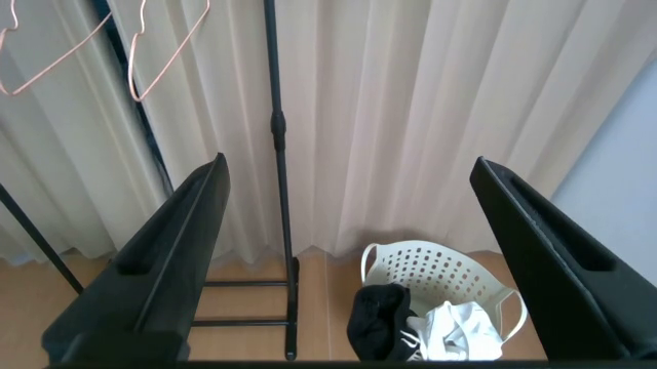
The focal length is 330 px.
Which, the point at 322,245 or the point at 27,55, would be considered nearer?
the point at 27,55

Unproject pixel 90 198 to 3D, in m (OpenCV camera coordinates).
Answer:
(-0.775, 0.039, 1.089)

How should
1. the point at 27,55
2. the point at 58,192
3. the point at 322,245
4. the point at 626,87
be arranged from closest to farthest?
1. the point at 27,55
2. the point at 626,87
3. the point at 58,192
4. the point at 322,245

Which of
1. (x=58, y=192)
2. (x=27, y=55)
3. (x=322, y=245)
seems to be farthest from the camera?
(x=322, y=245)

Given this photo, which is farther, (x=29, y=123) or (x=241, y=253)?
(x=241, y=253)

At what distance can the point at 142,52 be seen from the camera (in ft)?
2.638

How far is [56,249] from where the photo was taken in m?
1.352

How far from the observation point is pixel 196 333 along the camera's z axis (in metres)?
1.202

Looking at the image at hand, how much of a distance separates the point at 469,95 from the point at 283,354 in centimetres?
102.7

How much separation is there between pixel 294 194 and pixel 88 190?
2.170 ft

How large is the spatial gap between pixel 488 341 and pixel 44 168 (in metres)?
1.395

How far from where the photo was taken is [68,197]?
45.06 inches

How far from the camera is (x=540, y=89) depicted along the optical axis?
0.939 meters

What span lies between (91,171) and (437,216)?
1.221m

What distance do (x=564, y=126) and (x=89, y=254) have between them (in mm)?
1803

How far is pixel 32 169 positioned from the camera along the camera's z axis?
3.437 feet

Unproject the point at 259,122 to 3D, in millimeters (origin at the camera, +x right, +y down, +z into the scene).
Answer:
(-204, -193, 1008)

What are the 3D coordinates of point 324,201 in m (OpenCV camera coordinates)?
(-0.008, 0.056, 1.256)

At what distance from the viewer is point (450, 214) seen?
4.344ft

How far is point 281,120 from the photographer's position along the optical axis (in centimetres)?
72.7

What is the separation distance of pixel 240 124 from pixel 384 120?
0.436 meters

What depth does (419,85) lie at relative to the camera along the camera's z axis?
89.4 centimetres

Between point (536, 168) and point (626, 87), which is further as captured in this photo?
point (536, 168)
